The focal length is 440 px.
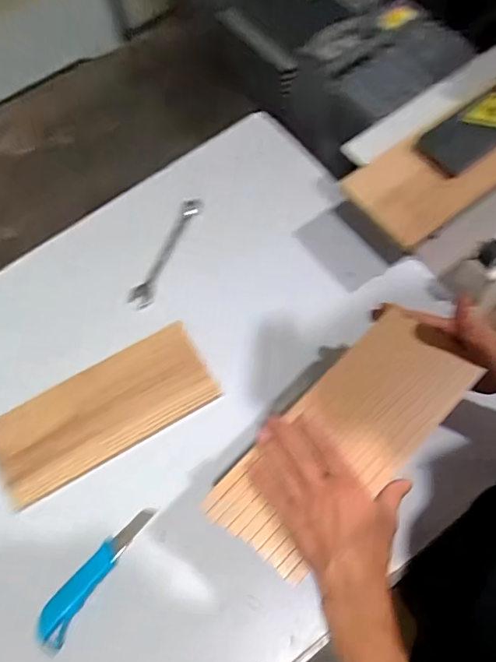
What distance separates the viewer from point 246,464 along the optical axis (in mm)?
431

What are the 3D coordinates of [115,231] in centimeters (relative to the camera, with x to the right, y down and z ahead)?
(-19.4, -13.8, 74.6)

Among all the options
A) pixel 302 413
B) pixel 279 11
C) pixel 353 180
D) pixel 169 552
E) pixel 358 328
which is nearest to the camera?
pixel 302 413

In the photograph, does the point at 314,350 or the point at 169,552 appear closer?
the point at 169,552

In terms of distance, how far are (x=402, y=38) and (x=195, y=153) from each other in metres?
0.392

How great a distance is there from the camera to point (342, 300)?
26.81 inches

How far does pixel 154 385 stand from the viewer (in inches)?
24.10

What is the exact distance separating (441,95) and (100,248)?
55.5 centimetres

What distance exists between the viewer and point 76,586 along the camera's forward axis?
1.674ft

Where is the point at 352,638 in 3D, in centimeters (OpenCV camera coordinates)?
(8.1, 23.7, 29.7)

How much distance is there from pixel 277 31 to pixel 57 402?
3.158 feet

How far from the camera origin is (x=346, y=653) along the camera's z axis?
11.47 inches

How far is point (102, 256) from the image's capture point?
0.725m

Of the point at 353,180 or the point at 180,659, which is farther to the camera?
the point at 353,180

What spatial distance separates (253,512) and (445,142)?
0.551 meters

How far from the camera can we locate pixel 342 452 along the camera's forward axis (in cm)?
42.1

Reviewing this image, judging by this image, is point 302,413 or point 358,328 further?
point 358,328

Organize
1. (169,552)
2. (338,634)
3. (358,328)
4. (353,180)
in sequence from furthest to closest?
1. (358,328)
2. (353,180)
3. (169,552)
4. (338,634)

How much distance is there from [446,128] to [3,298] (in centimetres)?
65.3

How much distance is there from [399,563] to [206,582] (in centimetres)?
23.9

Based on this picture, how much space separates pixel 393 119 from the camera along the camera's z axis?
2.324ft

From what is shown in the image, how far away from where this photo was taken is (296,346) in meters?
0.704

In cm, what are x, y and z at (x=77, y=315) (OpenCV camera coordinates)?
(-24.6, -1.4, 70.7)
